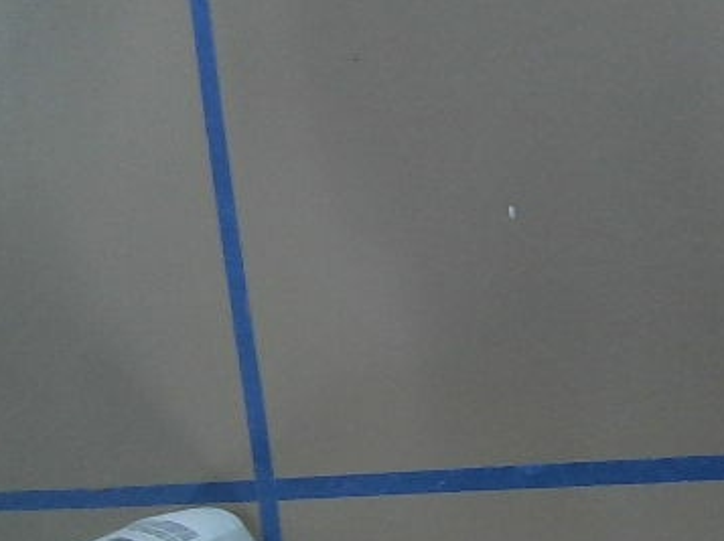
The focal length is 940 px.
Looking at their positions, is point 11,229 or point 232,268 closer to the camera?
point 232,268

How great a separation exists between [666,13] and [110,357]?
30.7 cm

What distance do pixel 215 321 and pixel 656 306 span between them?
0.674 feet

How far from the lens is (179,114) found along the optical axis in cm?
46.0

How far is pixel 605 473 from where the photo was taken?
1.233ft

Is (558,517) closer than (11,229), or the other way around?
(558,517)

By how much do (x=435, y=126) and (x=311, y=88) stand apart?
0.063 metres

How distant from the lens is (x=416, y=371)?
0.410 meters

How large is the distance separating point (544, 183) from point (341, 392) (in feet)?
0.429

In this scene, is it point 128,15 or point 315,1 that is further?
point 128,15

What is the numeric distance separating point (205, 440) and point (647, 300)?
0.219 meters

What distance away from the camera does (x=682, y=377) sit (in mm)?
364

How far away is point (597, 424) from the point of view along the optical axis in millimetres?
378

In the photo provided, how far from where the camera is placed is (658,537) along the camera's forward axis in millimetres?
368

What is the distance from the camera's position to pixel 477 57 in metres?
0.397

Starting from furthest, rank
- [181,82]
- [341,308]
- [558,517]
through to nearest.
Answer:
[181,82]
[341,308]
[558,517]

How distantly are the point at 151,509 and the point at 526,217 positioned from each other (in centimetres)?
23.7

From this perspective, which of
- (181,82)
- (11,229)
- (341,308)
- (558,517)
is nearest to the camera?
(558,517)

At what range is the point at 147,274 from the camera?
1.538 ft

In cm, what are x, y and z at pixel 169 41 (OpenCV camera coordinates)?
(-9.3, -11.1, 46.2)

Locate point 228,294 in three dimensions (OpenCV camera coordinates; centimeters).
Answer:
(-6.3, 1.2, 44.9)

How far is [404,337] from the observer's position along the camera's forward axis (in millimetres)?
412

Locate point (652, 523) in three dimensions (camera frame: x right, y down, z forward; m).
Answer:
(0.117, 0.102, 0.369)
